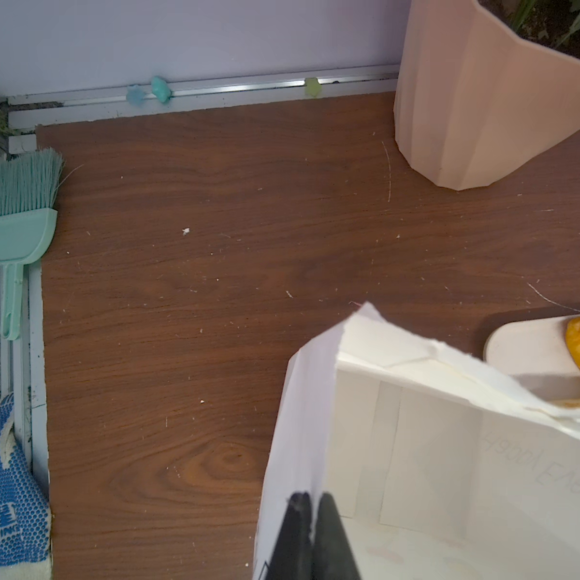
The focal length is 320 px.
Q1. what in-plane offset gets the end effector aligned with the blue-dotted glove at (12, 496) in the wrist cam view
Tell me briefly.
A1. Move 300 millimeters left and 222 millimeters down.

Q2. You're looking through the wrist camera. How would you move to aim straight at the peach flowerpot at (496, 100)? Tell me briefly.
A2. You'd go 136 millimeters right and 107 millimeters up.

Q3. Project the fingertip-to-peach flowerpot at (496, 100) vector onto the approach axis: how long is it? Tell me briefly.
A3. The peach flowerpot at (496, 100) is 208 millimeters ahead.

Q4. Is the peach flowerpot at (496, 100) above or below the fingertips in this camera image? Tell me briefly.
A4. In the camera image, the peach flowerpot at (496, 100) is above the fingertips.

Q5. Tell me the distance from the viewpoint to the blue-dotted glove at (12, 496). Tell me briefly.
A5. 330 millimeters.

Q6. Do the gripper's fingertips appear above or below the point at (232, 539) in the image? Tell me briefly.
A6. The gripper's fingertips appear above the point at (232, 539) in the image.

